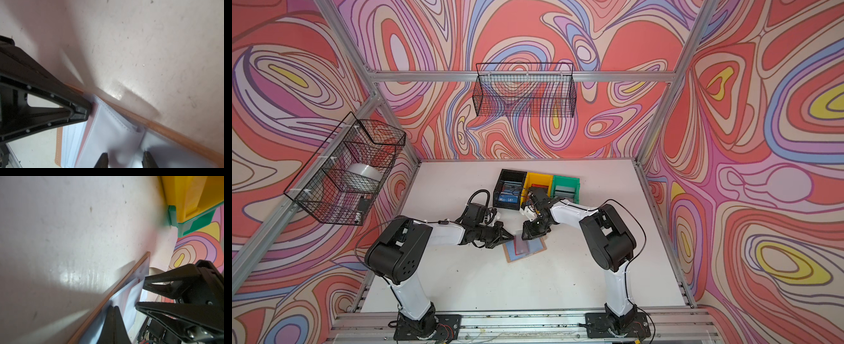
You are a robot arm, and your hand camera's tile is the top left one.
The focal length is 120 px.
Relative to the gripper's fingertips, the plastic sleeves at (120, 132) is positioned 0.4 cm to the left, 1.2 cm up and 1.5 cm forward.
